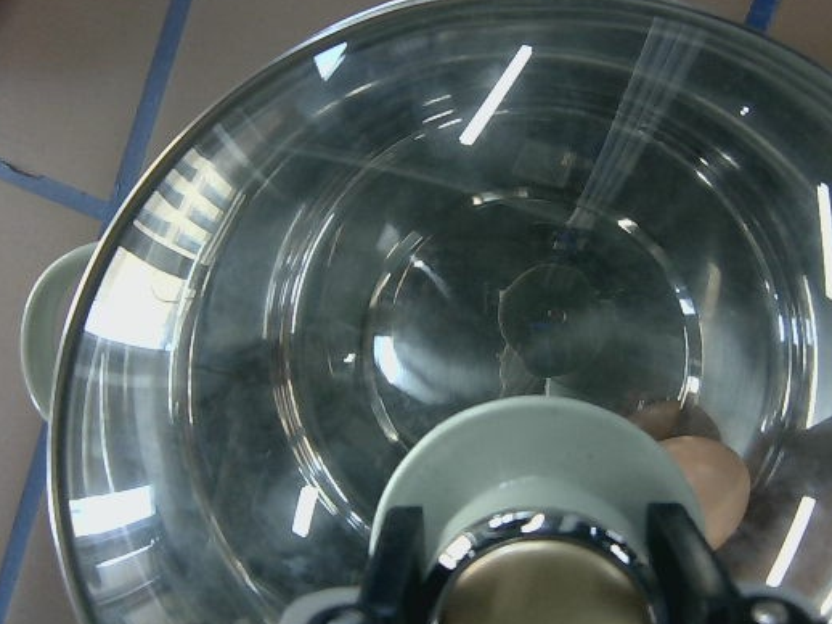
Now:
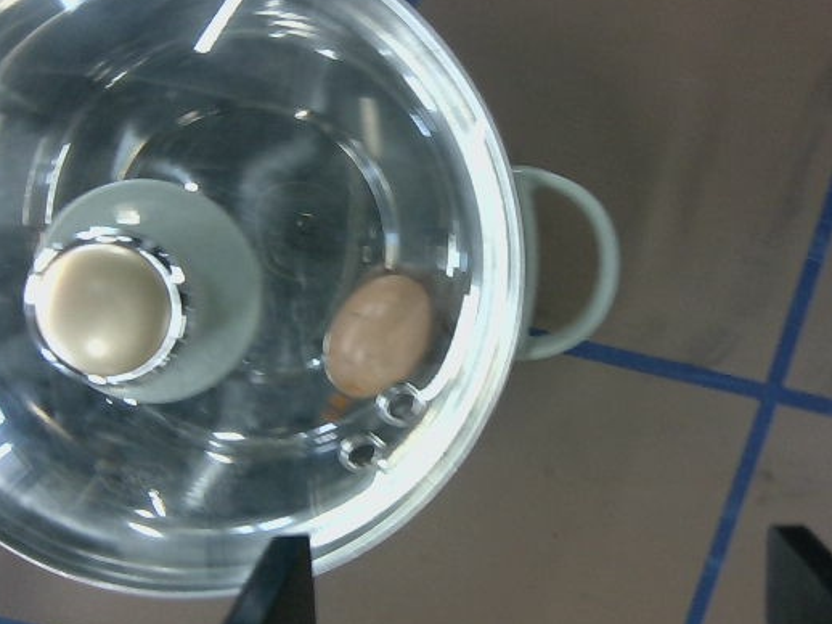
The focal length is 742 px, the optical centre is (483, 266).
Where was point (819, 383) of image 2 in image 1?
out of view
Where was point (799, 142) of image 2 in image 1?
out of view
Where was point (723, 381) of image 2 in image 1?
out of view
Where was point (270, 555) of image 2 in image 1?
on the gripper
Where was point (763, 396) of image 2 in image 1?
out of view
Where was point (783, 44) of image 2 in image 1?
out of view
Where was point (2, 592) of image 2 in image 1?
out of view
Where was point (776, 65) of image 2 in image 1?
out of view
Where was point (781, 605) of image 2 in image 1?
on the gripper
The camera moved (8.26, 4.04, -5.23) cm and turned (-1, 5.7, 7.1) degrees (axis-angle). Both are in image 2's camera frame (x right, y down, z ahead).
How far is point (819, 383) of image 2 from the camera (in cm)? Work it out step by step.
Match in image 1: out of view, so can't triangulate
Depth ≈ 39.7 cm
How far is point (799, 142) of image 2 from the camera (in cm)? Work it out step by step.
Match in image 1: out of view, so can't triangulate
Depth ≈ 37.8 cm
